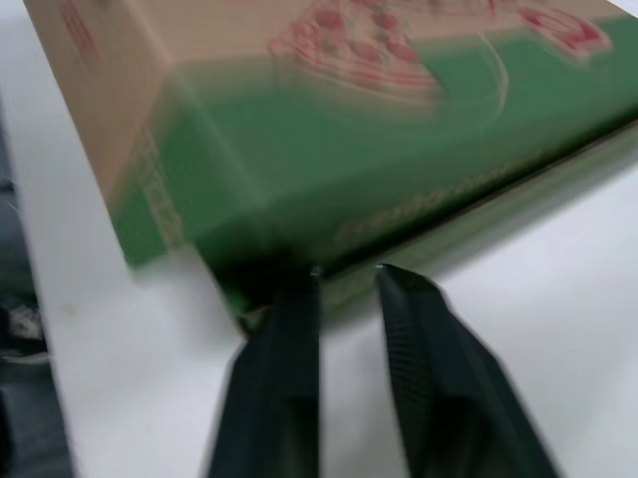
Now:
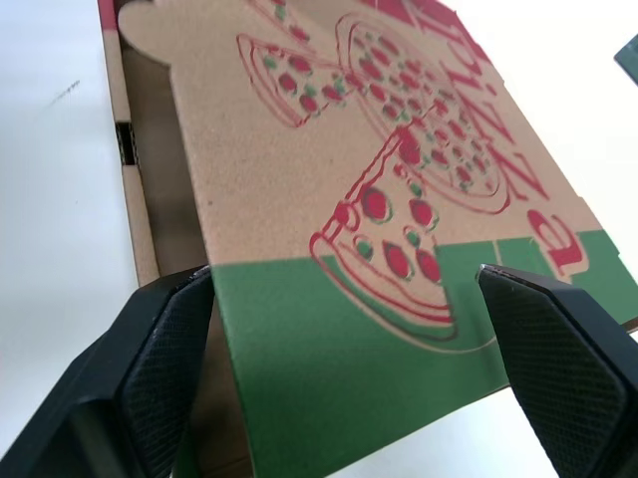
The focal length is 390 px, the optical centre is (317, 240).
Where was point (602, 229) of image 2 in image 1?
[626, 13]
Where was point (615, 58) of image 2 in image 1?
out of view
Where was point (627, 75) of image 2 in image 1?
out of view
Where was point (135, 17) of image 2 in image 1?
out of view
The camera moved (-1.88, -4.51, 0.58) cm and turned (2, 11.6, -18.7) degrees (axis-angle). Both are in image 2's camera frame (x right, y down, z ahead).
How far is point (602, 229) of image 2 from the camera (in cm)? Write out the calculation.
Same point in image 1: (626, 13)
Lens distortion: too large to triangulate
Depth by eye ≈ 19.4 cm
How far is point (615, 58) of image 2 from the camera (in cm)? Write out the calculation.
Same point in image 1: out of view, so can't triangulate
Depth by eye ≈ 44.9 cm
